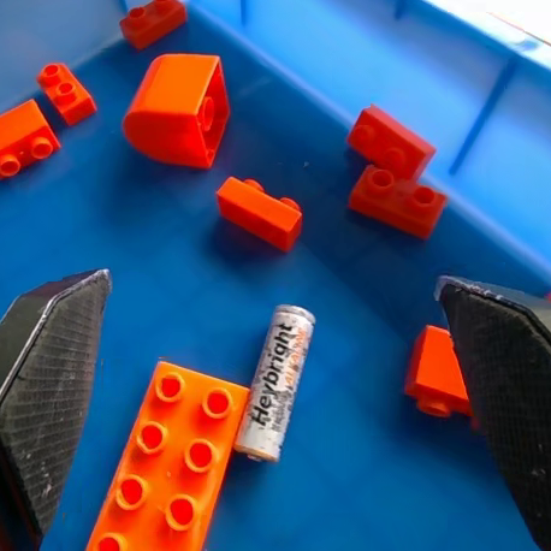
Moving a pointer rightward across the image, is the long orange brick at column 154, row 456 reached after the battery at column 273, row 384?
No.
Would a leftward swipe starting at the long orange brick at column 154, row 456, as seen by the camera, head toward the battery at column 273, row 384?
No.
